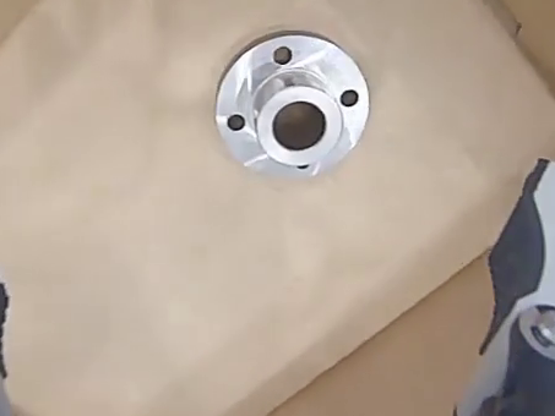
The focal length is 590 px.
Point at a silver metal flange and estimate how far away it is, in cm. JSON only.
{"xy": [293, 98], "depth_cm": 19.6}
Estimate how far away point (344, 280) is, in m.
0.252
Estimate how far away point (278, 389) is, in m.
0.276
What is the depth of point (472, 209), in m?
0.241
